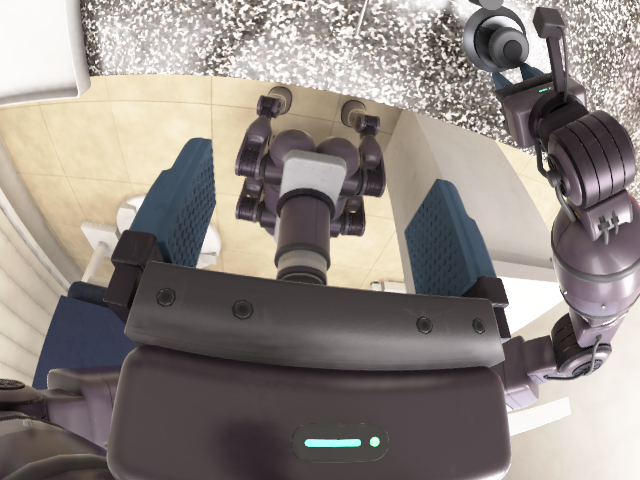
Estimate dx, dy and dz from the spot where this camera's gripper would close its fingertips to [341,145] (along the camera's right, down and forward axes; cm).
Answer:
(6.6, -27.1, 76.5)

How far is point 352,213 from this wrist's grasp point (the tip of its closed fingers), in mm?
1044

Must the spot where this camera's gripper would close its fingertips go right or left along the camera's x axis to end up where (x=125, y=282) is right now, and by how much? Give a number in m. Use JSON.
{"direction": "left", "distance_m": 0.051}

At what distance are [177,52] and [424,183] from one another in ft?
2.801

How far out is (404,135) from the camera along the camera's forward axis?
1.183 metres

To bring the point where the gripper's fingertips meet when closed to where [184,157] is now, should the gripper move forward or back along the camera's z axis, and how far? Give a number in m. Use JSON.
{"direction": "back", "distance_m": 0.032}

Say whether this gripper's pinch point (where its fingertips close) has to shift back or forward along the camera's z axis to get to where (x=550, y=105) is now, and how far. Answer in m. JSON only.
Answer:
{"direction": "forward", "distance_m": 0.069}

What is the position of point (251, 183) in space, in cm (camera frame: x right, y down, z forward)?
(-26.3, -21.7, 111.0)

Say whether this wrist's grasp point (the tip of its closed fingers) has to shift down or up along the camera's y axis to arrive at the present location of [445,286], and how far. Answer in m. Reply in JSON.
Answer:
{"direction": "down", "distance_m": 0.040}

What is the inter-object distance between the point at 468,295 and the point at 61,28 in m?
0.563

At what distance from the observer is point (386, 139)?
142.7 centimetres

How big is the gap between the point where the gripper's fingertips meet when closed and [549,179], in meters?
0.207

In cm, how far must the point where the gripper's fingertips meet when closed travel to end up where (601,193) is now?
22.3

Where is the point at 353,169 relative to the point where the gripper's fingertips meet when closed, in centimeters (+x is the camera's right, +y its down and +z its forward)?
(10.5, -20.1, 79.2)

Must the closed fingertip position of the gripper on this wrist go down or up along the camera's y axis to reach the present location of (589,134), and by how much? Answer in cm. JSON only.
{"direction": "up", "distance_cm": 5.8}

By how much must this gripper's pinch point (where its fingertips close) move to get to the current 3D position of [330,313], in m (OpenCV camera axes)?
(0.002, 0.039, -0.064)

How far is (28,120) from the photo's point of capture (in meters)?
1.154

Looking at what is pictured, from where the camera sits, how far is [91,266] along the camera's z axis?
188.5 centimetres

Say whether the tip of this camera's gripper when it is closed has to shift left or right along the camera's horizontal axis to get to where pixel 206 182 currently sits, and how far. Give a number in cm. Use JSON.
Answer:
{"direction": "left", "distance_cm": 4.5}

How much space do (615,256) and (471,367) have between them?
248 mm
